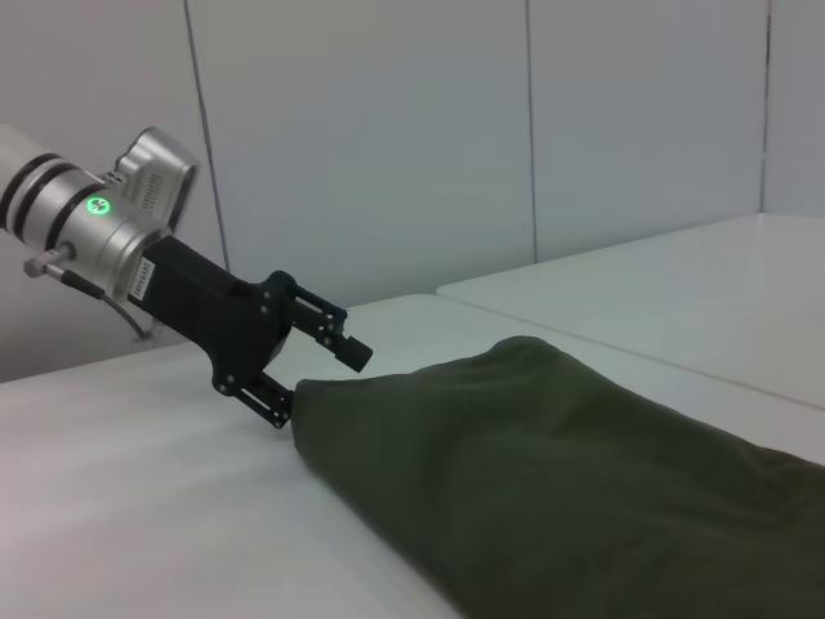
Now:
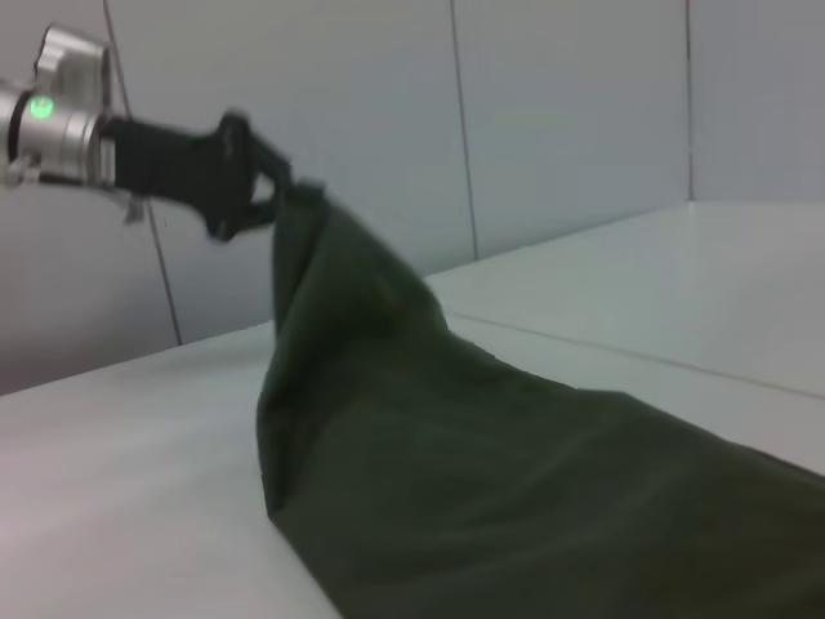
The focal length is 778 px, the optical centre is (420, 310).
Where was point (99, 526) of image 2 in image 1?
[149, 511]
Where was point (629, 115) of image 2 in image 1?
[701, 121]
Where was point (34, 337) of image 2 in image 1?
[95, 315]
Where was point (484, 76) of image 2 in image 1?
[553, 76]
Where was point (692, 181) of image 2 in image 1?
[763, 192]
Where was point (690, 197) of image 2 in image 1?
[760, 209]
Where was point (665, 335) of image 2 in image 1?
[729, 355]
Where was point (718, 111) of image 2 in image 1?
[795, 122]
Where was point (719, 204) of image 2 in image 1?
[790, 218]
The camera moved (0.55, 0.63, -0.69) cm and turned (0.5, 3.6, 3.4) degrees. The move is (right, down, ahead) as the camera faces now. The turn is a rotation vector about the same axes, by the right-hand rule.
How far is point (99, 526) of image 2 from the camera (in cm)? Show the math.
Same point in image 1: (149, 511)
Lens distortion: small
With the camera's turn undone = (149, 511) rotated by (-0.5, -3.6, -3.4) degrees = (105, 541)
Disparity in y = 541 - 526 = 15 px
Pixels from centre = 541 - 310 = 231 px
Depth = (focal length × move down - pixels from centre × move ahead) / disparity = (778 × 0.63 - 231 × (-0.69)) / 15 = (490.14 - (-159.39)) / 15 = 649.53 / 15 = 43.3 cm
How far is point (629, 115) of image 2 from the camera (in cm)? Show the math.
Same point in image 1: (701, 121)
Lens distortion: small
With the camera's turn undone = (701, 121) rotated by (-0.5, -3.6, -3.4) degrees = (635, 117)
Disparity in x = 635 - 629 = 6 px, too small to triangulate
Depth ≈ 115.1 cm
